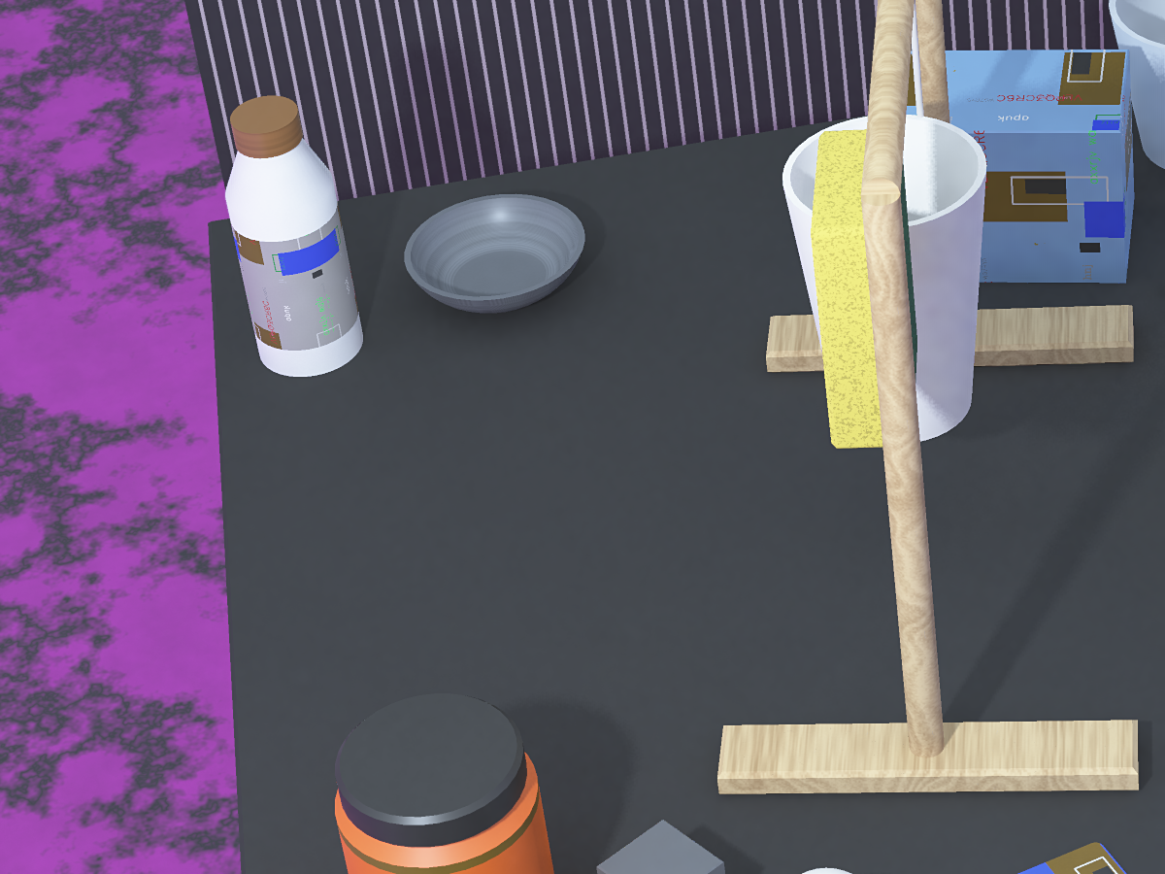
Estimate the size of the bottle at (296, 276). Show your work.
Real span ~ 13.2 cm
Edge pixels: (260, 97), (317, 374)
Apparent span = sqrt((317 - 260)**2 + (374 - 97)**2) = 283 px
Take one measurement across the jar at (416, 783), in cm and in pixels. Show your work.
Real span ~ 7.3 cm
Edge pixels: (337, 783), (538, 783)
Apparent span = 538 - 337 = 201 px
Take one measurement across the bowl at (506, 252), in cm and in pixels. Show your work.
Real span ~ 8.3 cm
Edge pixels: (405, 263), (584, 244)
Apparent span = sqrt((584 - 405)**2 + (263 - 244)**2) = 180 px
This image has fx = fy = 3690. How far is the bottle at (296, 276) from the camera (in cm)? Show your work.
Depth = focal length * real span / apparent span = 3690 * 13.2 / 283 = 172.1 cm
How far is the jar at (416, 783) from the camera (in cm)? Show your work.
Depth = focal length * real span / apparent span = 3690 * 7.3 / 201 = 134.0 cm
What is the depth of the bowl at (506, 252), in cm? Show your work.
Depth = focal length * real span / apparent span = 3690 * 8.3 / 180 = 170.2 cm
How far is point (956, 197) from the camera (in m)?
1.47
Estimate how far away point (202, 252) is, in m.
3.31
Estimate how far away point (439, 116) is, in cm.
206.2
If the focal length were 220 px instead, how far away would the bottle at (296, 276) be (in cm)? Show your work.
Depth = focal length * real span / apparent span = 220 * 13.2 / 283 = 10.3 cm
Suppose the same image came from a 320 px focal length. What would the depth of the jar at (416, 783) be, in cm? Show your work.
Depth = focal length * real span / apparent span = 320 * 7.3 / 201 = 11.6 cm
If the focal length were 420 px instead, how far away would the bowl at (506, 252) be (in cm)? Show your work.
Depth = focal length * real span / apparent span = 420 * 8.3 / 180 = 19.4 cm
